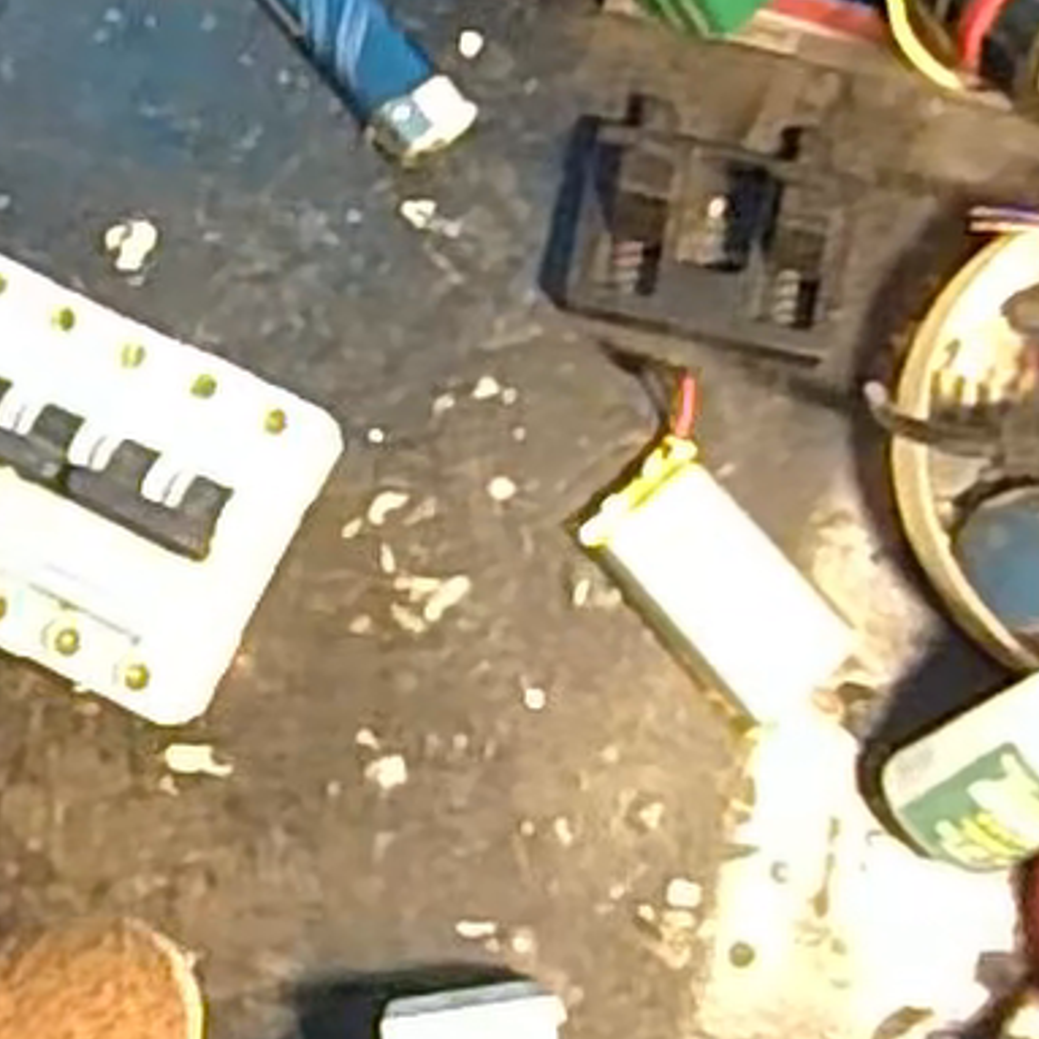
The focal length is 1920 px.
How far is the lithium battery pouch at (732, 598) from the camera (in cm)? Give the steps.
Opposite edges: (622, 482), (818, 707)
Physical size ≈ 7.2 cm
Size in pixels = sqrt((818 - 622)^2 + (707 - 482)^2) = 298 px
Depth = focal length * physical size / size in pixels = 1920 * 7.2 / 298 = 46.4 cm
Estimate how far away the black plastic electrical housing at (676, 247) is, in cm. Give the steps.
Opposite edges: (557, 194), (843, 257)
Physical size ≈ 7.2 cm
Size in pixels = sqrt((843 - 557)^2 + (257 - 194)^2) = 293 px
Depth = focal length * physical size / size in pixels = 1920 * 7.2 / 293 = 47.2 cm
